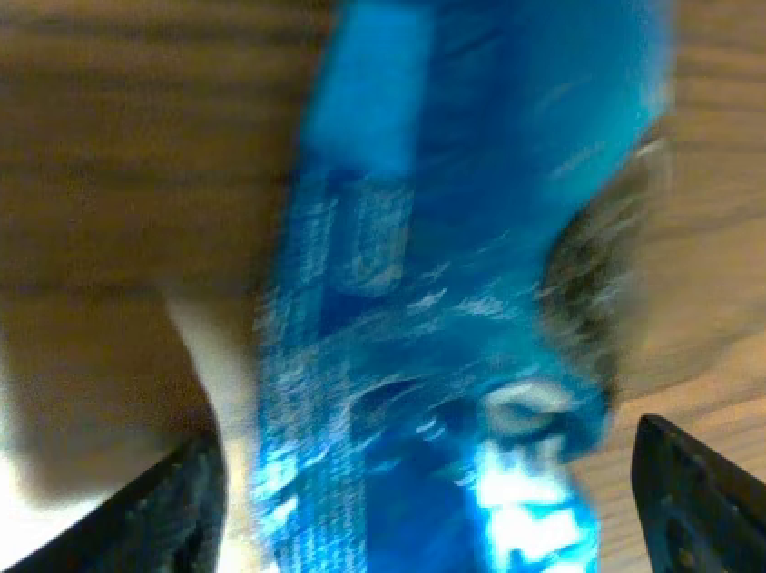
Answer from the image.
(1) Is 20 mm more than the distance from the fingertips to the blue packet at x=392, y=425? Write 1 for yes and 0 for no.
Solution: 1
